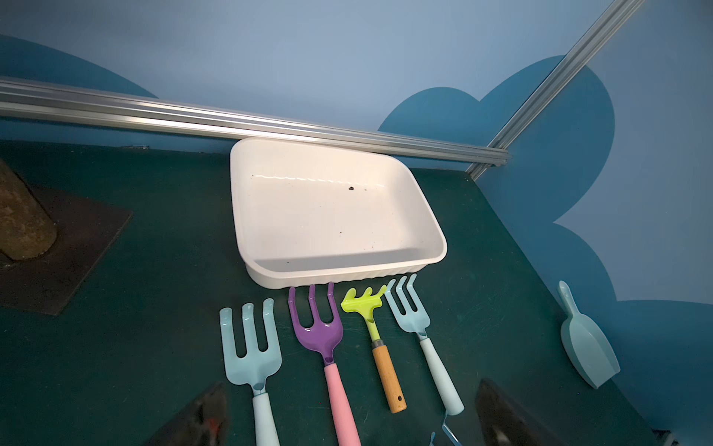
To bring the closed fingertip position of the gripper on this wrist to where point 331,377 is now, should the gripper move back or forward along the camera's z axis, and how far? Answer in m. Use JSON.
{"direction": "forward", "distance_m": 0.219}

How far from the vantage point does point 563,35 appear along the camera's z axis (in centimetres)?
52.8

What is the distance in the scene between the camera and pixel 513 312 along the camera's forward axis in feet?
1.688

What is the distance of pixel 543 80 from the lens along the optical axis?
0.605 metres

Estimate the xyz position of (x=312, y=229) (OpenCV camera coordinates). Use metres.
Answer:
(-0.069, -0.009, 0.431)

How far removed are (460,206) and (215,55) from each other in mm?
576

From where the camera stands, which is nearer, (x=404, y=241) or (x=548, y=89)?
(x=404, y=241)

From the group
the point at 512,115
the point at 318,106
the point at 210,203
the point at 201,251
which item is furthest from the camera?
the point at 512,115

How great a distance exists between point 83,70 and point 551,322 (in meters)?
0.898

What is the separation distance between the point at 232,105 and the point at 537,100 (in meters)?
0.702

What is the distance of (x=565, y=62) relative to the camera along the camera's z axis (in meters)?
0.575

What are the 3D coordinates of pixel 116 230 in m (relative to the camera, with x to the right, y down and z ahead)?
(-0.305, -0.007, 0.321)

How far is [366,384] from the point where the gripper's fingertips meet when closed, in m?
0.283

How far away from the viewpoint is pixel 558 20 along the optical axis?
49.7cm

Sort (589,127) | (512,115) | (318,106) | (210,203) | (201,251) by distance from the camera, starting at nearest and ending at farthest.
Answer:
1. (201,251)
2. (210,203)
3. (318,106)
4. (589,127)
5. (512,115)

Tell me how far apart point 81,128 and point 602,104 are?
0.964 metres

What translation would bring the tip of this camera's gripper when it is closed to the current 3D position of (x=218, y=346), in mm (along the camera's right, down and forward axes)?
(-162, 73, 206)

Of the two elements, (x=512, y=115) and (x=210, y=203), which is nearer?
(x=210, y=203)

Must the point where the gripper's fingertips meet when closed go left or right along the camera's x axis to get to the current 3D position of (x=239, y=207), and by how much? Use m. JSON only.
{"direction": "left", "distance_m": 0.147}

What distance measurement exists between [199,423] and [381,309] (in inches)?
13.82

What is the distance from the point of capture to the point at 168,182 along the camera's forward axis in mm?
385

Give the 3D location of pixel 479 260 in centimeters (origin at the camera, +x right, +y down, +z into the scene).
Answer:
(28.5, 5.1, 56.0)

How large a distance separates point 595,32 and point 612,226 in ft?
1.279

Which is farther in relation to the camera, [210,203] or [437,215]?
[437,215]

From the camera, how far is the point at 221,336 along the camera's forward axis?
0.307 metres

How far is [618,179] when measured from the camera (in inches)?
20.99

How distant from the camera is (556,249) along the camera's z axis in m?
0.628
